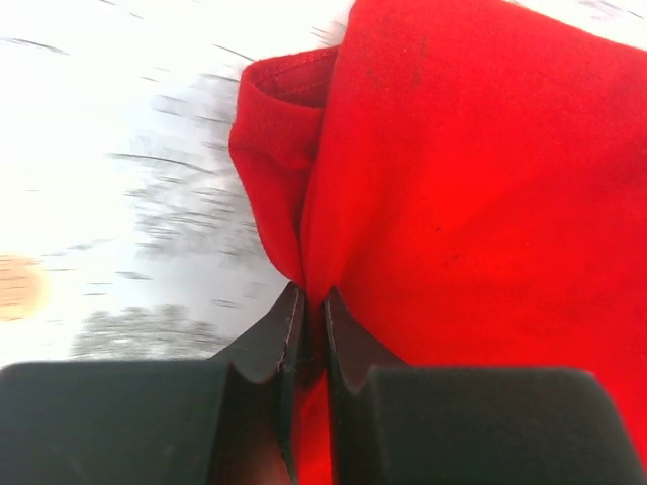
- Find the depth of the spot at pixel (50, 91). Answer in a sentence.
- The spot at pixel (50, 91) has a depth from the camera of 131 millimetres.
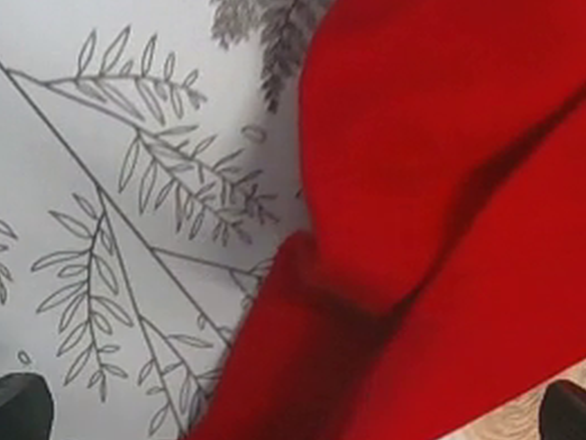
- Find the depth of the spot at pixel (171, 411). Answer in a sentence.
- The spot at pixel (171, 411) has a depth from the camera of 176 millimetres.
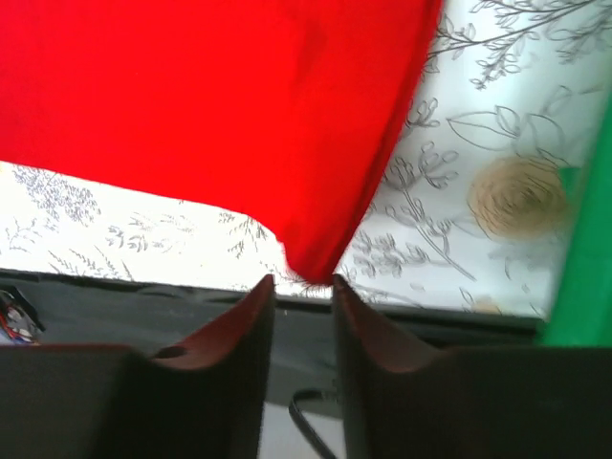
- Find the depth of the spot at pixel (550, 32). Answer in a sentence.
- The spot at pixel (550, 32) has a depth from the camera of 119 millimetres.
